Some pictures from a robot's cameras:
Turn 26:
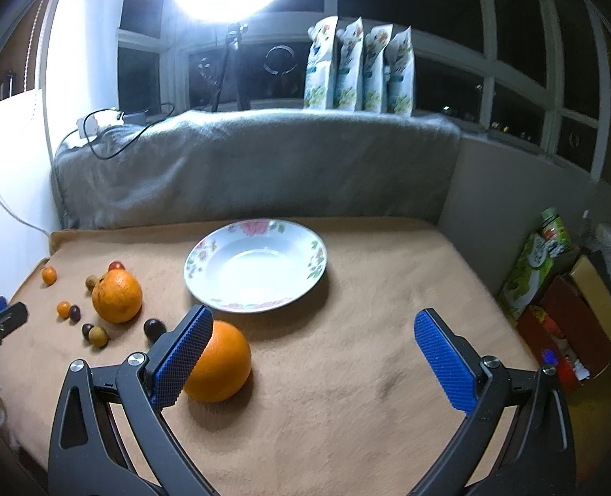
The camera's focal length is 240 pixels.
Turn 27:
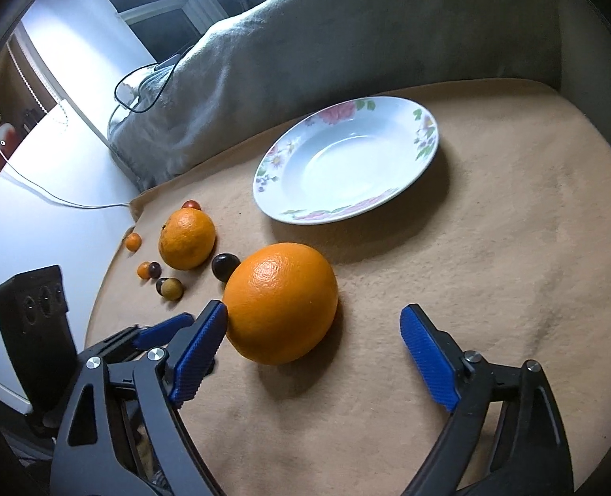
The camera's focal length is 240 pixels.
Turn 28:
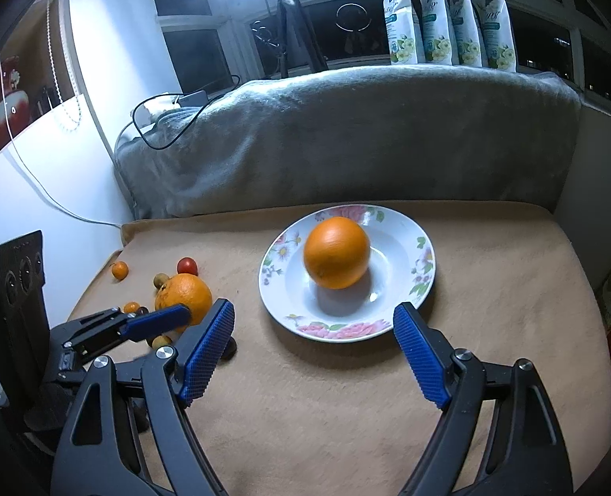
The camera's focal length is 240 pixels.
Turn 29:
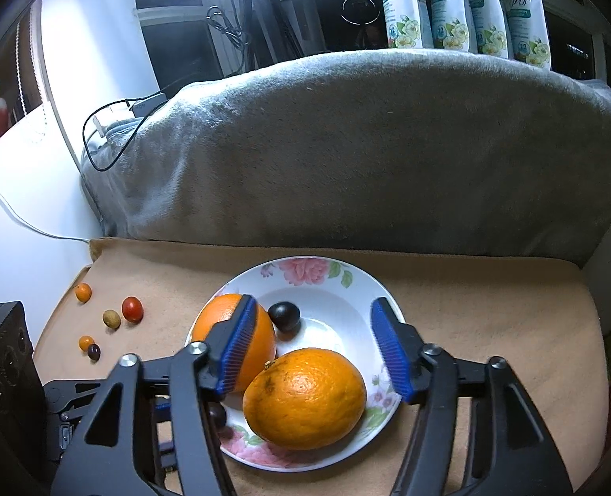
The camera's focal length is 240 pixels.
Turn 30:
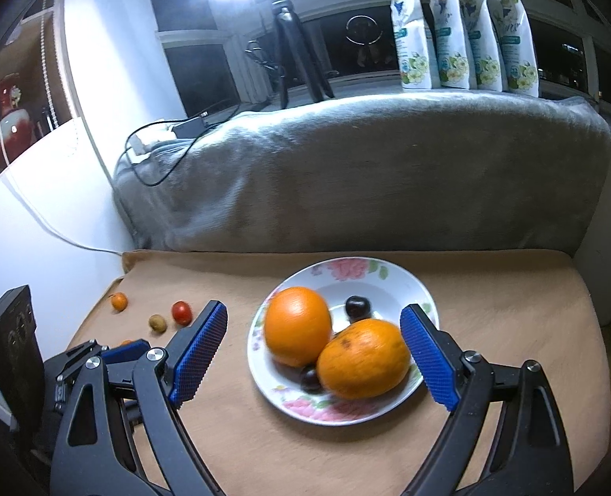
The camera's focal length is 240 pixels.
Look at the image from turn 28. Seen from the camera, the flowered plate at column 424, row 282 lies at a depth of 19 centimeters.
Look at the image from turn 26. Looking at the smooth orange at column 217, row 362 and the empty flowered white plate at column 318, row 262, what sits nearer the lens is the smooth orange.
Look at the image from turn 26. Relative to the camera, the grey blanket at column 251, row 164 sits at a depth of 34 centimeters.
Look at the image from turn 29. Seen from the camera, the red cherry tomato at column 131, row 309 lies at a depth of 24 centimeters.
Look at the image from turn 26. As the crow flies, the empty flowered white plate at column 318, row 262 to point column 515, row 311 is 64 centimeters.
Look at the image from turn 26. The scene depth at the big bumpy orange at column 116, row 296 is 21 centimeters.
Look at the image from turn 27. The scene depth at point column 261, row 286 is 12 centimeters.
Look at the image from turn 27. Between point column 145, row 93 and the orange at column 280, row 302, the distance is 41 centimeters.
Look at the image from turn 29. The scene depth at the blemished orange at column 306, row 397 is 10 centimeters.
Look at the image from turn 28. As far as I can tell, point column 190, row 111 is 31 centimeters from the camera.
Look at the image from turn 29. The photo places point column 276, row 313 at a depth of 19 centimeters.
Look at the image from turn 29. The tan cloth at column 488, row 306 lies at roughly 16 centimeters from the camera.
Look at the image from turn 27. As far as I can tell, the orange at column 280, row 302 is 12 centimeters from the camera.
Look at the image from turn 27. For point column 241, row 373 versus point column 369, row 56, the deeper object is point column 369, row 56.
